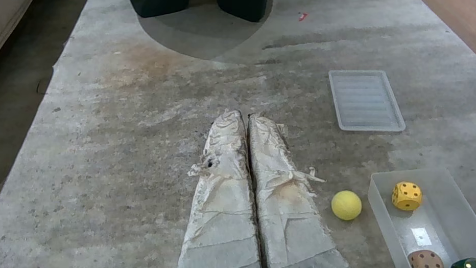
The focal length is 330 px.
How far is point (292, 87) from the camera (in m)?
1.09
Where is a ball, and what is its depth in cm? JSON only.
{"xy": [346, 202], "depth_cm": 74.3}
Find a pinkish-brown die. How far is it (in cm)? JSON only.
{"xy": [427, 266], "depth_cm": 63.9}
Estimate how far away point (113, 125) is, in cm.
104.4
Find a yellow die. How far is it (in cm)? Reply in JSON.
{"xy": [407, 193], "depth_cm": 74.5}
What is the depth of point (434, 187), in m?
0.78
